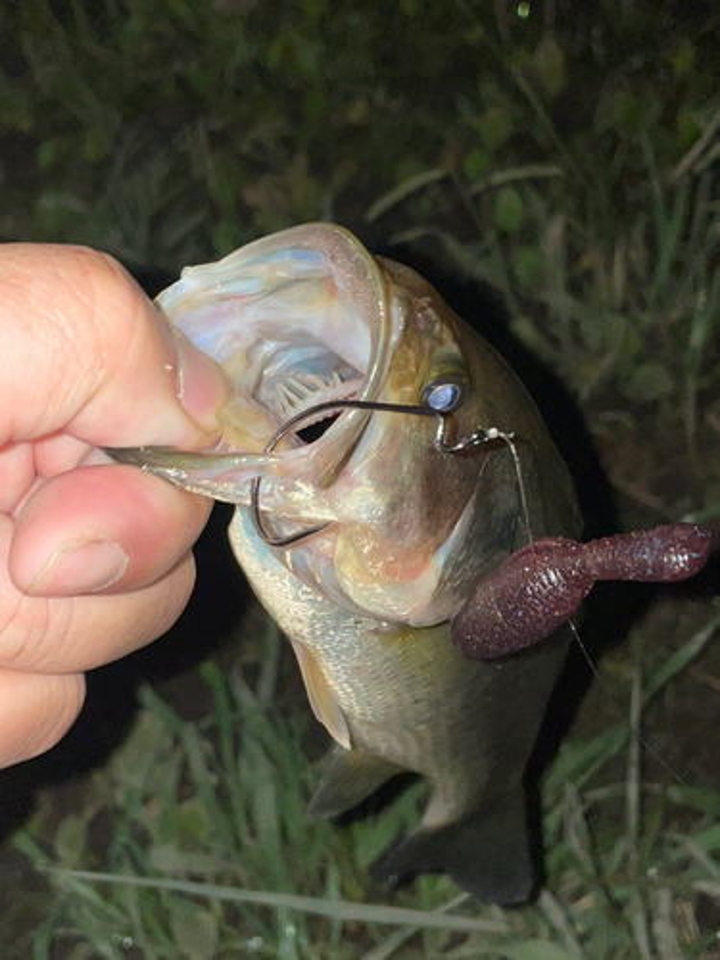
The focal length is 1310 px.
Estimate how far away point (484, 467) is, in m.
0.245
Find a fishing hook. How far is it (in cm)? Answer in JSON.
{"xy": [373, 408], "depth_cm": 21.7}
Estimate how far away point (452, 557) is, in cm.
24.4
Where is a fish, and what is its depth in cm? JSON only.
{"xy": [383, 528], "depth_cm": 23.5}
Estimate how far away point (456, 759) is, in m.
0.301
